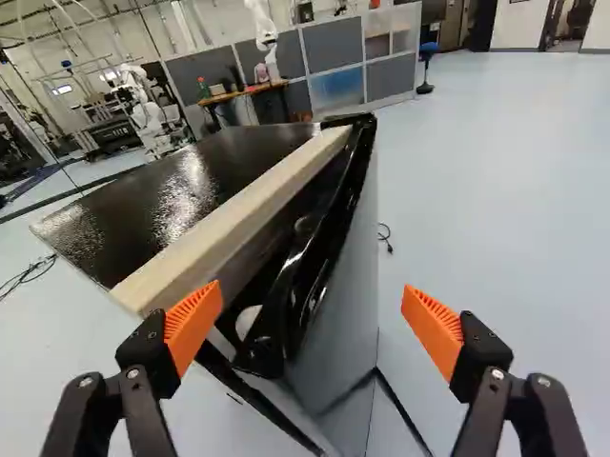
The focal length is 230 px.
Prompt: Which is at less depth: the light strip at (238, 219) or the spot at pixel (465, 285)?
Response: the light strip at (238, 219)

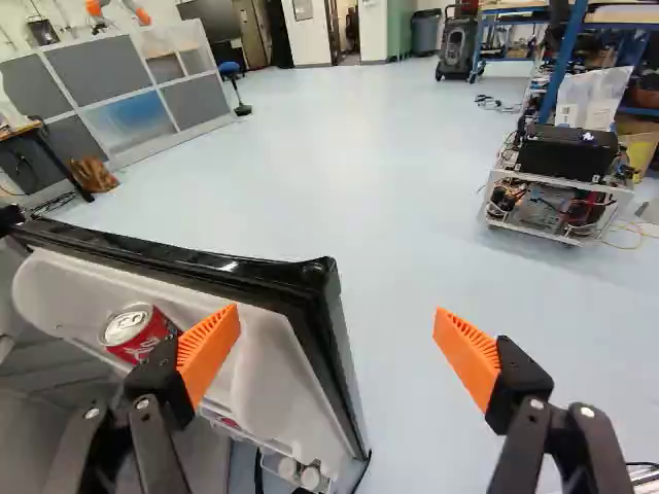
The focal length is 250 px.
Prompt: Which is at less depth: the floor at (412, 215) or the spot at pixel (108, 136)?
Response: the floor at (412, 215)

